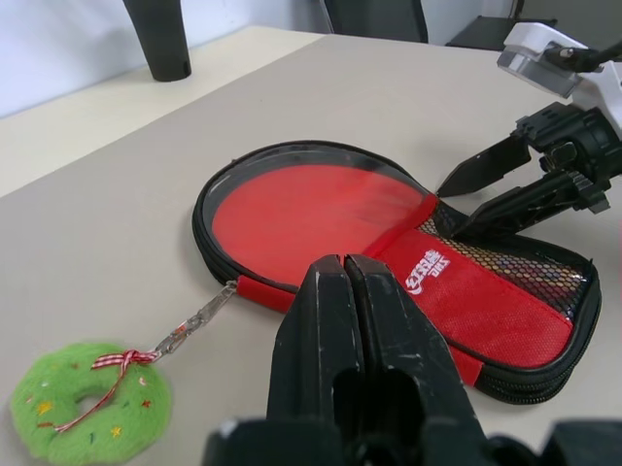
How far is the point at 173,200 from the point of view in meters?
0.326

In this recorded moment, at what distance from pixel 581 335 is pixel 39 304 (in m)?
0.322

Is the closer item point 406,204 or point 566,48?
point 566,48

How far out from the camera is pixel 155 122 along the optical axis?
45.2 cm

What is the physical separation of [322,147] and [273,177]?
0.056 meters

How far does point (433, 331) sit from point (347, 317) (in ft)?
0.051

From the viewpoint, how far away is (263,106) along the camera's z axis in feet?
1.540

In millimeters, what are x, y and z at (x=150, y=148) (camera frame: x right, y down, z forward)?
(-170, -92, 403)

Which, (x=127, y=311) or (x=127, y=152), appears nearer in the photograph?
(x=127, y=311)

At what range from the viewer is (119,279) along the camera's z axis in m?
0.260

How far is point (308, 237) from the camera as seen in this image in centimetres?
27.0

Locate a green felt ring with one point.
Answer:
(88, 409)

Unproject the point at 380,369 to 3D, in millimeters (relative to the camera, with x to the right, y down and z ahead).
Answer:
(11, 22, 61)

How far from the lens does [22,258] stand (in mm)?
282

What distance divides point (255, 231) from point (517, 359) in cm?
17.8

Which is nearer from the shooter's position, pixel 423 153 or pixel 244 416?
pixel 244 416

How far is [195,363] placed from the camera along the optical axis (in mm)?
209

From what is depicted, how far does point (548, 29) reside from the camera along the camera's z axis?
204 mm
